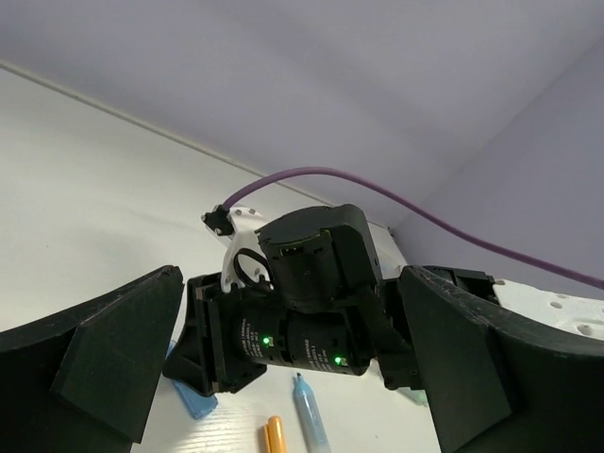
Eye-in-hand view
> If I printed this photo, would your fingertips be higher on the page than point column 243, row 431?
yes
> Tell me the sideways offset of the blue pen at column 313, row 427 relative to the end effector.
right by 1.6 centimetres
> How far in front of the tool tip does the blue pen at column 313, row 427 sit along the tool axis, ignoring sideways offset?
about 0.7 centimetres
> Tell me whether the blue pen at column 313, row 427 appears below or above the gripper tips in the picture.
below
